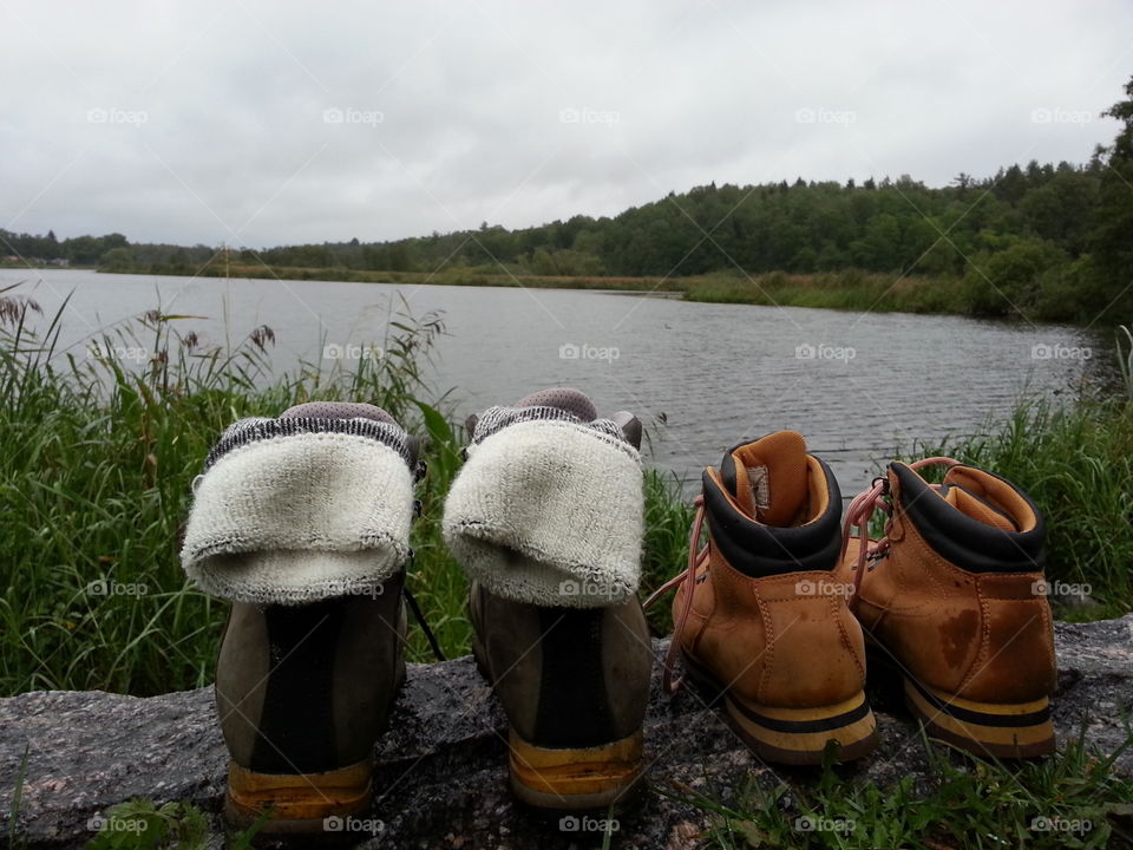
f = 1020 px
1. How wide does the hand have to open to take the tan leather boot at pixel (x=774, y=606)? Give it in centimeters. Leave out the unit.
9.6
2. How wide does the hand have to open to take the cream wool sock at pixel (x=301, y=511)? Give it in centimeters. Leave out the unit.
10.7
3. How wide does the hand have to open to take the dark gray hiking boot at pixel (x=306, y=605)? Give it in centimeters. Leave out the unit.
10.5
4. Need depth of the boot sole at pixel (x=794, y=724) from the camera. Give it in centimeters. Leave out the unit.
55.1
